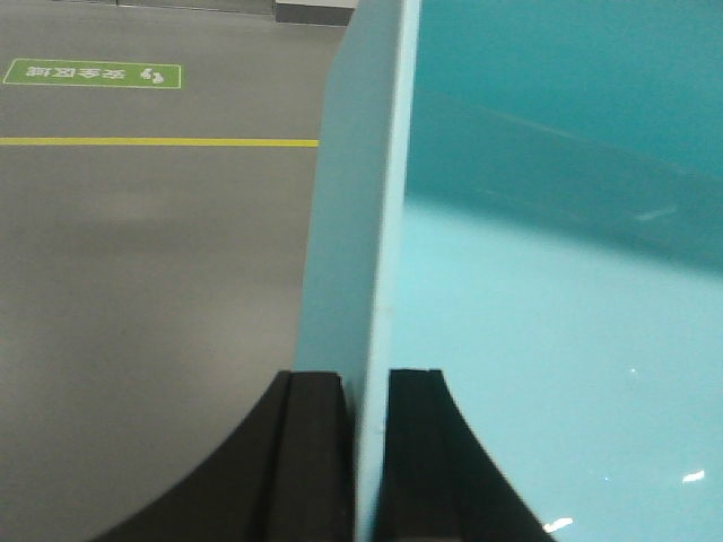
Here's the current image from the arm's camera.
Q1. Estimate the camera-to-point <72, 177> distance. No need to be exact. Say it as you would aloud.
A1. One hundred ninety-two centimetres.

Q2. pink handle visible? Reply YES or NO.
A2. NO.

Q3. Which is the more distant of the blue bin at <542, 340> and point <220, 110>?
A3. Point <220, 110>.

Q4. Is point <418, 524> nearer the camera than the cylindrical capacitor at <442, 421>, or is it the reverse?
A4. Not in the image.

